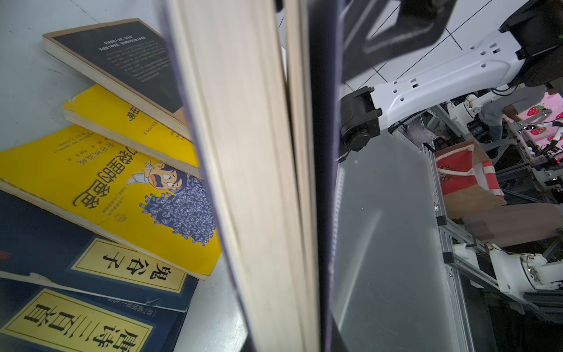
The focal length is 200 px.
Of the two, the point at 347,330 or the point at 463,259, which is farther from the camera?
the point at 463,259

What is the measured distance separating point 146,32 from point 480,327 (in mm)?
1010

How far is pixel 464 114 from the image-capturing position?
3.352ft

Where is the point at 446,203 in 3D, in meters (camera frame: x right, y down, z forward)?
(0.606, 0.098, 0.776)

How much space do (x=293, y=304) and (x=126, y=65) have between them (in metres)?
0.34

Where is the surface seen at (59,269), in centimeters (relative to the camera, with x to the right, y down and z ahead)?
(-19.5, 7.3, 16.6)

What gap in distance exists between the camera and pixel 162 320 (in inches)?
7.57

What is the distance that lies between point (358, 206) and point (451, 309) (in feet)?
1.24

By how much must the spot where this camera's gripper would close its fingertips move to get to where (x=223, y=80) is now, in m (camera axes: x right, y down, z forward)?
(-0.015, -0.071, -0.051)

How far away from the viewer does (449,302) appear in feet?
1.73

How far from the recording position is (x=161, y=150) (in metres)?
0.24

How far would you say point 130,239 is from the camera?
193 mm

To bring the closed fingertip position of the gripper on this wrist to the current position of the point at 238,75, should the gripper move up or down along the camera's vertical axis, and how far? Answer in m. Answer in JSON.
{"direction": "up", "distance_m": 0.072}

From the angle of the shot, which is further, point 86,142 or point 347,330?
point 347,330

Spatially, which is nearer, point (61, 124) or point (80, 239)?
point (80, 239)

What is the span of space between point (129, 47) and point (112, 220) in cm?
23.4

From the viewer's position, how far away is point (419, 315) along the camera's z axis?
1.467ft

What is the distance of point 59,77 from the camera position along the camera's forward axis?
25.2 centimetres

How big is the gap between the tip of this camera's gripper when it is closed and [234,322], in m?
0.22

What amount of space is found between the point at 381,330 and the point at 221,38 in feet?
1.59

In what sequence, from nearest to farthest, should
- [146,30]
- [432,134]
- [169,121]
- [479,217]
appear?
1. [169,121]
2. [146,30]
3. [432,134]
4. [479,217]

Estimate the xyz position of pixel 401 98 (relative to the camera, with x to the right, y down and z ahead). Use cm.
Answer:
(18.6, -12.4, 33.5)

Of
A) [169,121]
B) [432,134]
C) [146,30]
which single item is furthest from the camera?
[432,134]

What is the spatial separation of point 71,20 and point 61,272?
33.2 cm

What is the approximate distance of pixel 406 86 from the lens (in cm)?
33.4

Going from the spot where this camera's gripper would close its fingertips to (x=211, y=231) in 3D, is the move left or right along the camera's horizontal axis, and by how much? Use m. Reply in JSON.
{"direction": "left", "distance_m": 0.099}

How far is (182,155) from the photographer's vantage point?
256 millimetres
